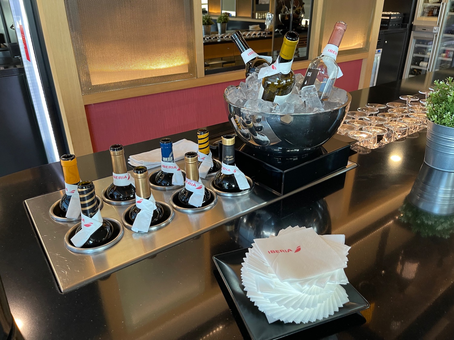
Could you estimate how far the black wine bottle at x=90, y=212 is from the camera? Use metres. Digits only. 0.99
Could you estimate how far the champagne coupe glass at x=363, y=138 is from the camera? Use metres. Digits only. 1.51
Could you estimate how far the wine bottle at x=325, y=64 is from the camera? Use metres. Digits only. 1.23
